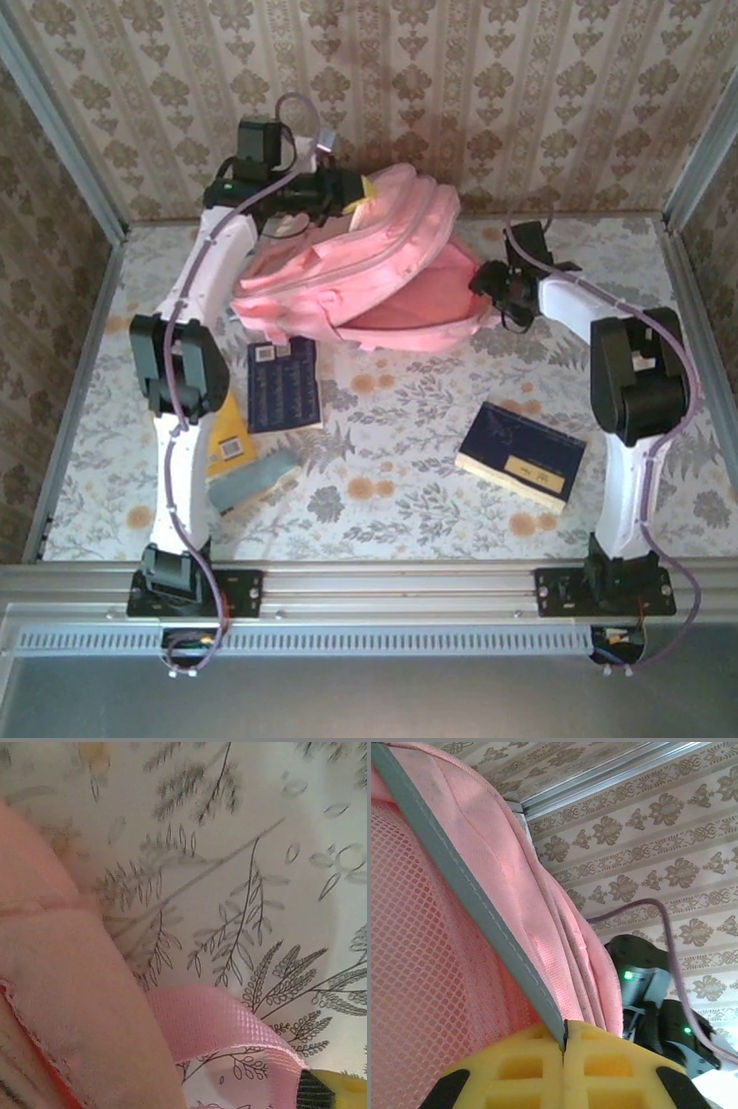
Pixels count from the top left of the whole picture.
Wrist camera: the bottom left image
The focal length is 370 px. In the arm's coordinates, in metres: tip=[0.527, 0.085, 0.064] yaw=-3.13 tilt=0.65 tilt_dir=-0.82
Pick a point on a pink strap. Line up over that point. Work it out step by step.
Pink strap: pixel (226, 1035)
Spot straight below the gripper: (172, 1089)
Gap right in the image ~ 0.005 m
Gap up in the image ~ 0.009 m
Image right, in the arm's axes = (cos(yaw), sin(yaw)) = (cos(-3.13), sin(-3.13)) = (-1.000, -0.012)
Image up, in the arm's axes = (-sin(yaw), cos(yaw)) = (0.012, -1.000)
Move = gap right * image right + gap up * image up = 0.005 * (-1.000, -0.012) + 0.009 * (0.012, -1.000) = (-0.005, -0.009) m
New position = tip + move = (0.527, 0.085) + (-0.005, -0.009) = (0.522, 0.076) m
Length of the move = sqrt((-0.005)**2 + (-0.009)**2) = 0.010 m
Lined up before the move (within 0.02 m)? 0.010 < 0.02, so yes
